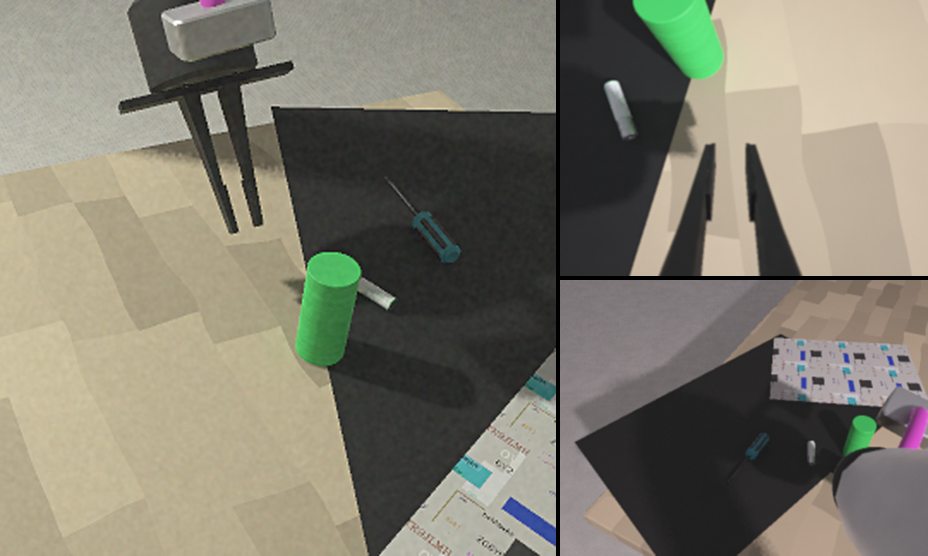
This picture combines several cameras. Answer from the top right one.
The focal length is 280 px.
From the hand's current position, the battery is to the left.
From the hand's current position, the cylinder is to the left.
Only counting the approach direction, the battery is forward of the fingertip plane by 63 mm.
